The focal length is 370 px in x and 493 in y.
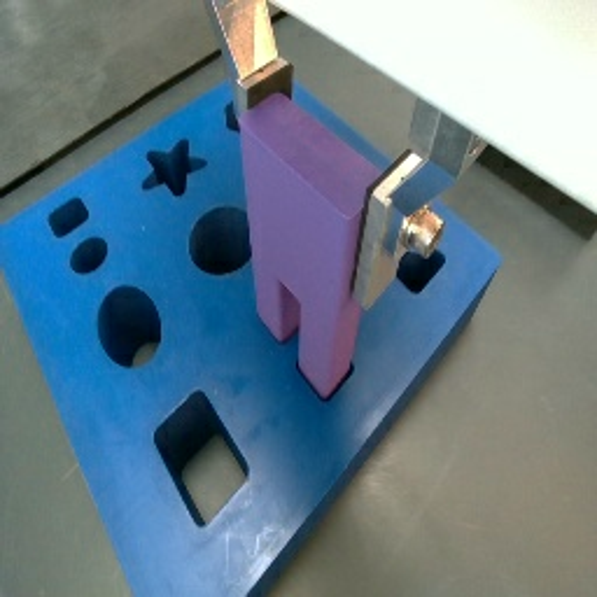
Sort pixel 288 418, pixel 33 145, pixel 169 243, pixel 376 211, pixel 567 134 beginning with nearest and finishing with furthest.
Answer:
pixel 567 134
pixel 376 211
pixel 288 418
pixel 169 243
pixel 33 145

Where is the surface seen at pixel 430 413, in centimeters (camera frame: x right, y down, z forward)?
(8.6, 5.2, 22.6)

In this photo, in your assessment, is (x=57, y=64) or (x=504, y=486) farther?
(x=57, y=64)

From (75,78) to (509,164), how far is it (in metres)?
0.405

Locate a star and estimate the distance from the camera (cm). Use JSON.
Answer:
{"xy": [166, 171], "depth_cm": 27.2}

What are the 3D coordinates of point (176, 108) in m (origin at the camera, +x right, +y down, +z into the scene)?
(-0.118, -0.148, 0.372)

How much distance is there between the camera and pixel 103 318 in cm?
21.0

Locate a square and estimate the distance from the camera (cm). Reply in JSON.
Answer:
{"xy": [208, 455], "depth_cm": 21.8}

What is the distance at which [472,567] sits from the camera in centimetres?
18.9

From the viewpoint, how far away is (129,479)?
164 millimetres

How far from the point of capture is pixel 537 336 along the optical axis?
248mm

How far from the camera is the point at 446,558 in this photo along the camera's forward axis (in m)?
0.191

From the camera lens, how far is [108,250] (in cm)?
22.4

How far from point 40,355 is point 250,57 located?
160 millimetres

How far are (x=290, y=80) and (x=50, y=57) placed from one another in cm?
30.4

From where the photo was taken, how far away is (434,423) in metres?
0.223

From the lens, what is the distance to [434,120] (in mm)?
93

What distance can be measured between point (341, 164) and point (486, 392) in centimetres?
17.0

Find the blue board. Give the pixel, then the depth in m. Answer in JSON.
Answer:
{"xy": [141, 446], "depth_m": 0.171}

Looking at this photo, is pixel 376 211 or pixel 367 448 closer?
pixel 376 211
